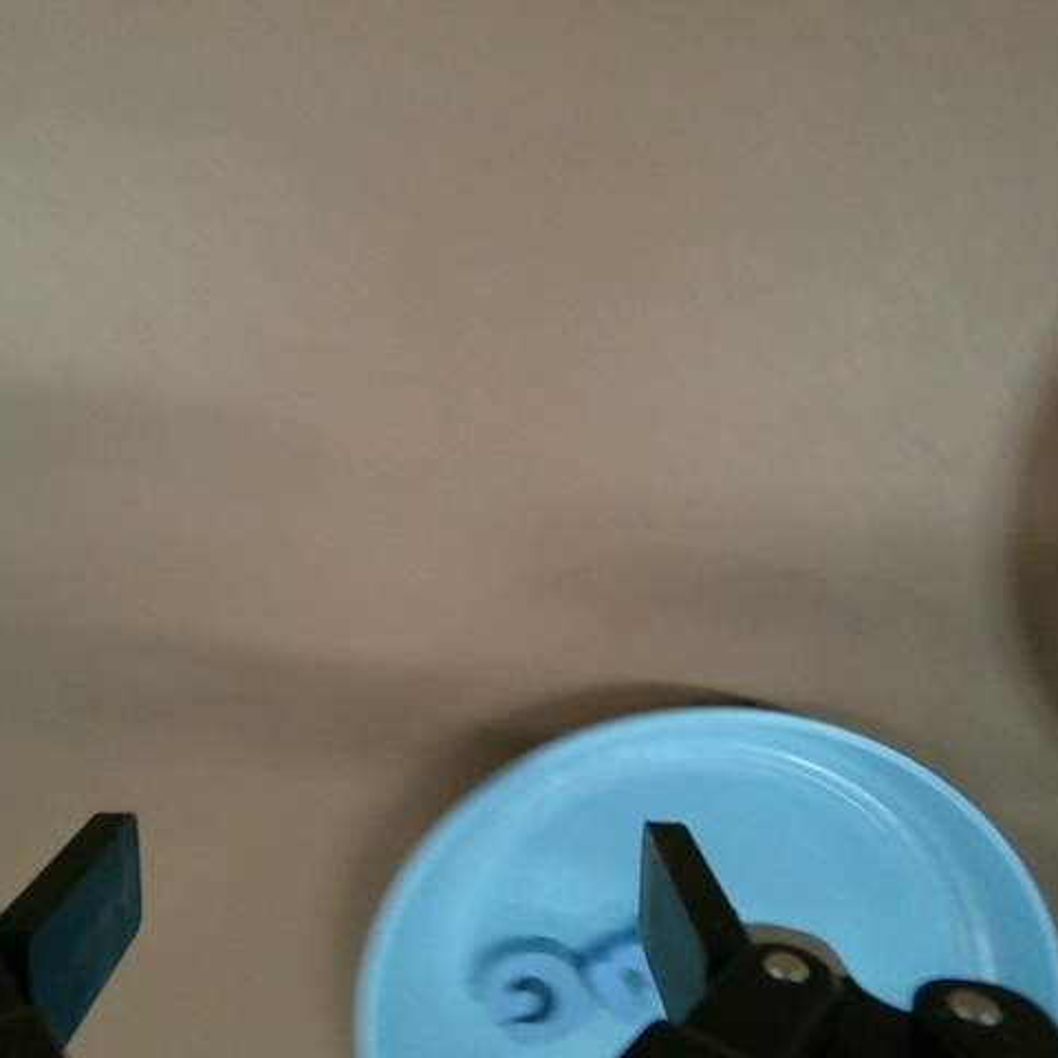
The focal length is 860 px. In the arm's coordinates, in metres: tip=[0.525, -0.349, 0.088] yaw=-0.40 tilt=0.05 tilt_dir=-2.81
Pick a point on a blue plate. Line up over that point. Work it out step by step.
Blue plate: pixel (834, 838)
Where the gripper would land: (423, 707)
Offset right in the image ≈ 0.121 m
Offset up in the image ≈ -0.039 m
Image right, in the arm's axes = (cos(yaw), sin(yaw)) = (cos(-0.40), sin(-0.40)) = (0.921, -0.389)
Image up, in the arm's axes = (-sin(yaw), cos(yaw)) = (0.389, 0.921)
Move = offset right × image right + offset up × image up = 0.121 × (0.921, -0.389) + (-0.039) × (0.389, 0.921) = (0.096, -0.083) m
Target = tip + move = (0.525, -0.349) + (0.096, -0.083) = (0.621, -0.432) m
Length of the move = √(0.096² + (-0.083)²) = 0.127 m
Lined up already (within 0.02 m)? 0.127 ≥ 0.02, so no
